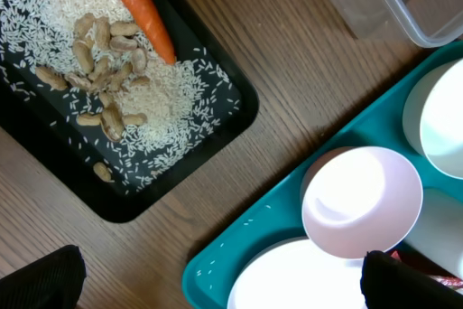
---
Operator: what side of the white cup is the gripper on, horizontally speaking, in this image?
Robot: Left
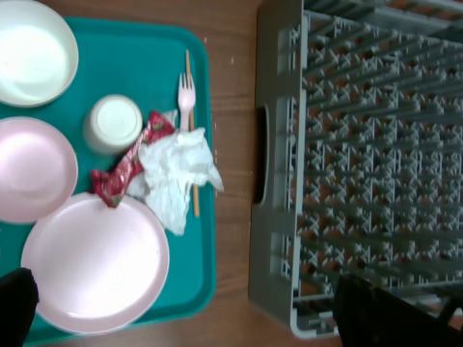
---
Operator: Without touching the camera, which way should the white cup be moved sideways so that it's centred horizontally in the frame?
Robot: Right
